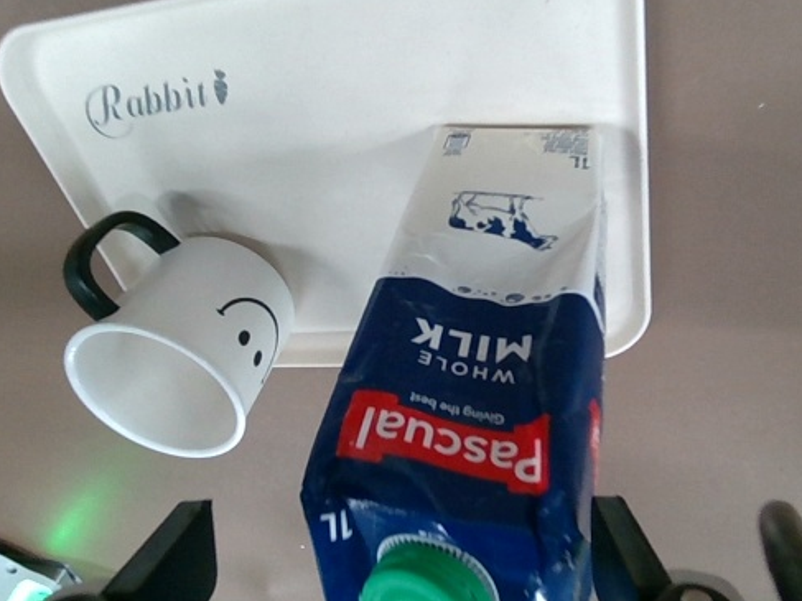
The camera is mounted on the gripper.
In the left-right direction, the cup @ x=162, y=389 is displaced from the claw by 14.4 centimeters left.
The distance from the fingertips to the tray @ x=264, y=112 is 21.7 centimeters.
Measured along the approach axis, the fingertips are short of the cup @ x=162, y=389 by 18.7 centimeters.
